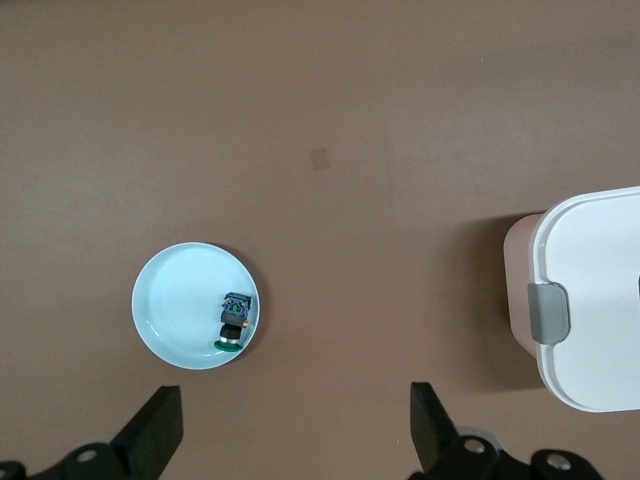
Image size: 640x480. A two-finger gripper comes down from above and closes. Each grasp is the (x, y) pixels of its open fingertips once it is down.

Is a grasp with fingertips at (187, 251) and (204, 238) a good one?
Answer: No

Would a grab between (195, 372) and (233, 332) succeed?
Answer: No

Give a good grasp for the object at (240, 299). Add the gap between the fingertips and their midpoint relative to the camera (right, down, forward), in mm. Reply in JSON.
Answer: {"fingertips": [[215, 332], [235, 363]], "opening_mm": 55, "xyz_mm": [-143, 151, 565]}

